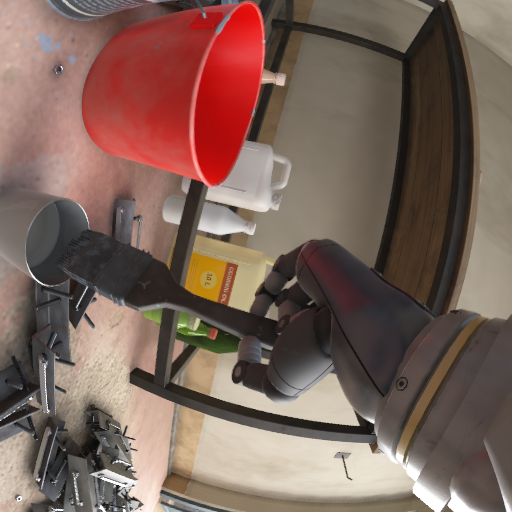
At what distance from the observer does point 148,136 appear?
23.7 cm

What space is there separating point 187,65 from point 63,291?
32.9cm

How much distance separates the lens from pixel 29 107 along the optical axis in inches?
6.05

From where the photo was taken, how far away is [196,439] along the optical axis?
3.818 feet

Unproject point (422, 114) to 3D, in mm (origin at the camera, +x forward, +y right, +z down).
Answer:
(712, 675, -574)

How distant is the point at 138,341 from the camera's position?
1.984ft

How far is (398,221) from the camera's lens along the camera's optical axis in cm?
85.8

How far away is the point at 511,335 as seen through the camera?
0.033m

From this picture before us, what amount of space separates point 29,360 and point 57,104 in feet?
1.178

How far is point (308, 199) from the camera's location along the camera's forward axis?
1.019 meters

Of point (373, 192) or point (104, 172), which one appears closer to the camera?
point (104, 172)

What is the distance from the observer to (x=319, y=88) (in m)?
0.970

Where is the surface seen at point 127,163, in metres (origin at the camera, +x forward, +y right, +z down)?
(0.387, -0.238, -0.171)

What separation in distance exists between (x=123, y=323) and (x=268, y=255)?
677mm

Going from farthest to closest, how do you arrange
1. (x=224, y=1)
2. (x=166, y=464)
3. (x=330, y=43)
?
(x=166, y=464)
(x=330, y=43)
(x=224, y=1)

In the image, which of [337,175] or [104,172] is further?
[337,175]

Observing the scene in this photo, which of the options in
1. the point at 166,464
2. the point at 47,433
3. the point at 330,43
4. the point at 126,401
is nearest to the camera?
the point at 47,433

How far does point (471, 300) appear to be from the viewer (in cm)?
95.7

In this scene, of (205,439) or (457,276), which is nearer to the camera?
(457,276)

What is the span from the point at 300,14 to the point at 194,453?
9.152 feet

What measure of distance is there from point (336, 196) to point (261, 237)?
1.233ft

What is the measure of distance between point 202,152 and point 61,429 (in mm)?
580

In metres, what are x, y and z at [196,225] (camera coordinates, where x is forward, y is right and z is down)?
(0.542, -0.135, -0.069)
